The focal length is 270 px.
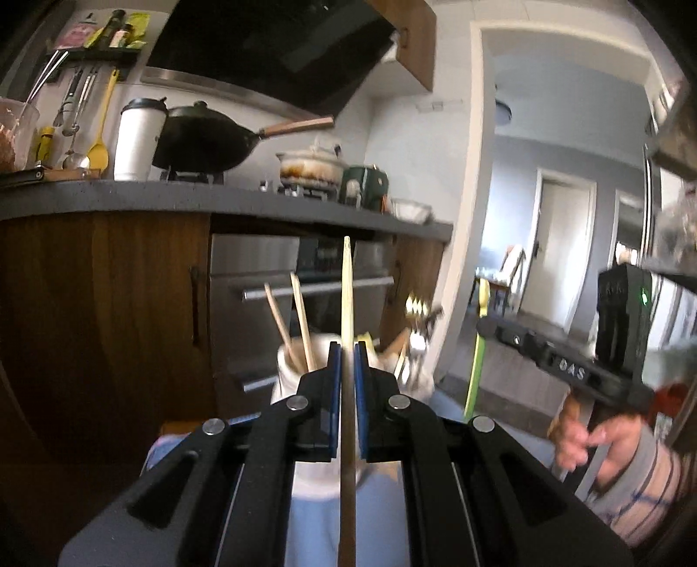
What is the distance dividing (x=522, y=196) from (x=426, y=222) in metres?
2.789

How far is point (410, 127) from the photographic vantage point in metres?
1.216

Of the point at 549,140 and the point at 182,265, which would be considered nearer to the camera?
the point at 182,265

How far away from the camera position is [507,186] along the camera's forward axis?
3.007 metres

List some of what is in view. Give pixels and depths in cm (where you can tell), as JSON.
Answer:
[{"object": "blue printed tablecloth", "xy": [314, 510], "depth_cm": 19.0}, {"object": "doorway", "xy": [562, 244], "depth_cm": 277.8}, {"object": "wooden chopstick", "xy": [347, 297]}, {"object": "white ceramic utensil holder", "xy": [292, 371], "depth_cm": 18.7}]

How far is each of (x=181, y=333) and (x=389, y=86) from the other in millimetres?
1459

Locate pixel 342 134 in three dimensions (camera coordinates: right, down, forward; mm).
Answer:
(-15, -801, 1259)

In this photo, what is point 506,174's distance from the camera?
2.990 meters

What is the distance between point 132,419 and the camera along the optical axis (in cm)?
35.4

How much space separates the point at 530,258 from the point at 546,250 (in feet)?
1.211

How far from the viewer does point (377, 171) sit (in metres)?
1.231

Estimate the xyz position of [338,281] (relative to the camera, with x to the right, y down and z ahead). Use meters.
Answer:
(-0.017, -0.013, 0.702)

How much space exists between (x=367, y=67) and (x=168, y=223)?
3.632 feet

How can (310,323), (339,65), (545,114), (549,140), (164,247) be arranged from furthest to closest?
(549,140)
(545,114)
(339,65)
(310,323)
(164,247)

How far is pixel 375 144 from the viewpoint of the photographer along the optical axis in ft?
4.501

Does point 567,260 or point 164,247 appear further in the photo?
point 567,260

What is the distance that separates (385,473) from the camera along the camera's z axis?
253 millimetres

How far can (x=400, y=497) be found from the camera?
0.714 feet
